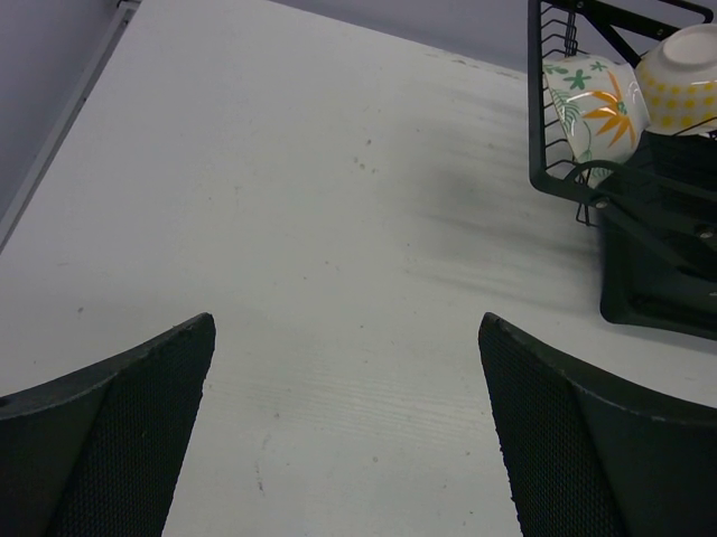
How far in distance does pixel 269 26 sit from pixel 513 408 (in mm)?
588

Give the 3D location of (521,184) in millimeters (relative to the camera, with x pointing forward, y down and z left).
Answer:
(532, -108, -190)

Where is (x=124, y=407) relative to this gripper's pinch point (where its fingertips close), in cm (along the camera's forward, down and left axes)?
(-4.9, 0.7, 4.7)

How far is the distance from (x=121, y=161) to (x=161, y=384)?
39.8cm

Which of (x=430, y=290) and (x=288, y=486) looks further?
(x=430, y=290)

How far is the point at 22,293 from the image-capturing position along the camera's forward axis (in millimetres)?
366

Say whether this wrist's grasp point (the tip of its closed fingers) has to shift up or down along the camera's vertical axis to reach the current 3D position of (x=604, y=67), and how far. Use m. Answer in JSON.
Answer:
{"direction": "up", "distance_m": 0.179}

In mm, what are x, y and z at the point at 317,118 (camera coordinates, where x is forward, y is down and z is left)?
(508, -180, 56)

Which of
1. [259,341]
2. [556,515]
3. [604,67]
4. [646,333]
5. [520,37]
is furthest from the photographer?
[520,37]

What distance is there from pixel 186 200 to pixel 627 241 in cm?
46.6

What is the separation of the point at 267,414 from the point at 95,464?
0.945ft

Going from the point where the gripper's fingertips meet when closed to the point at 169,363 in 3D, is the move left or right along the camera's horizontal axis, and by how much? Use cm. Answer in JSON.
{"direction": "left", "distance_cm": 4.6}

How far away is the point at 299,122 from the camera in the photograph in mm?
499

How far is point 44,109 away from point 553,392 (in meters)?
0.554

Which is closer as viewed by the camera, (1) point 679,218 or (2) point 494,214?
(1) point 679,218

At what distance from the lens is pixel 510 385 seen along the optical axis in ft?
0.372

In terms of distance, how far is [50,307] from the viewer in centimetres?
36.6

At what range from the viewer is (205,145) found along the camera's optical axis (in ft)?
1.516

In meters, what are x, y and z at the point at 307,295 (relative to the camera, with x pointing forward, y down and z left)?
(0.416, 0.023, 0.055)

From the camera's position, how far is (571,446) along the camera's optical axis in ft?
0.254

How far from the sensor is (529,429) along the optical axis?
0.100 metres

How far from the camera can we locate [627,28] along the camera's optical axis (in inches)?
18.03

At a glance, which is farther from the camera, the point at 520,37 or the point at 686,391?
the point at 520,37

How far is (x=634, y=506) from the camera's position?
62mm

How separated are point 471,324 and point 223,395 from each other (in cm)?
24.2

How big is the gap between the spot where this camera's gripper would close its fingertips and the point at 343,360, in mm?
255

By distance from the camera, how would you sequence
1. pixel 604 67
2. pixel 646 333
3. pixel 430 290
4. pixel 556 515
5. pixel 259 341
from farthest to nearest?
pixel 646 333, pixel 430 290, pixel 259 341, pixel 604 67, pixel 556 515
